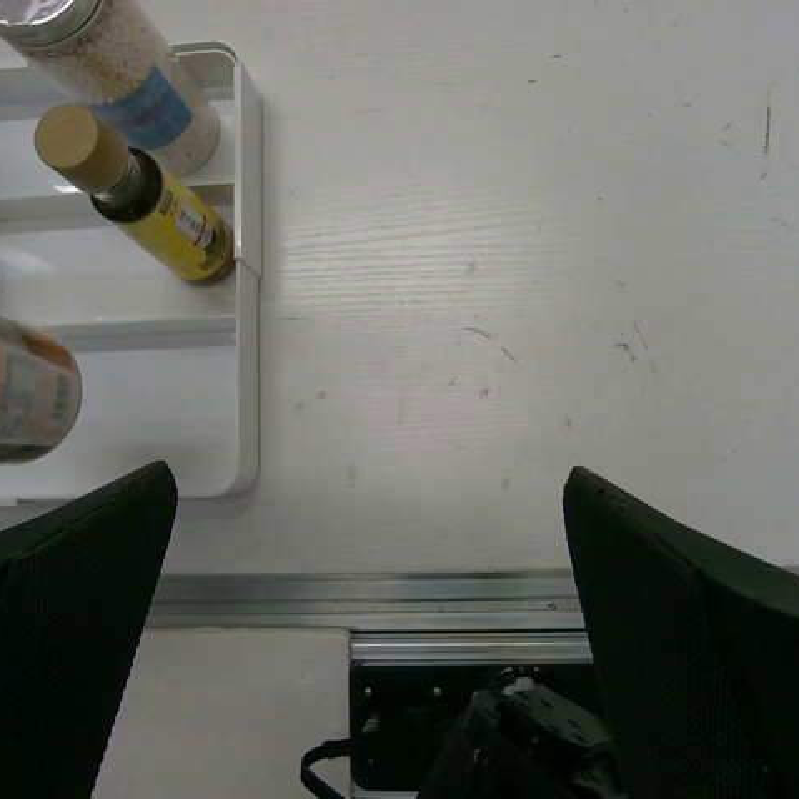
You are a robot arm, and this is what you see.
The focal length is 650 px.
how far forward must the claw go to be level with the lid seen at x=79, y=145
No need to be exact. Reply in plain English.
Depth-wise, along the approach, the lid seen at x=79, y=145 lies in front of the fingers by 16 cm.
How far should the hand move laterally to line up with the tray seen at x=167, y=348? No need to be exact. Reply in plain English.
Taken left-right from the claw, the tray seen at x=167, y=348 is located 14 cm left.
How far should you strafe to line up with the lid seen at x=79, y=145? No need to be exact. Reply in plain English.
In the left-right direction, the lid seen at x=79, y=145 is displaced from the claw by 12 cm left.
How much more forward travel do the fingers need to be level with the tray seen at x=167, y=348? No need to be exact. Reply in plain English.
In the pointing direction, the distance still to close between the jaws and the tray seen at x=167, y=348 is 20 cm.
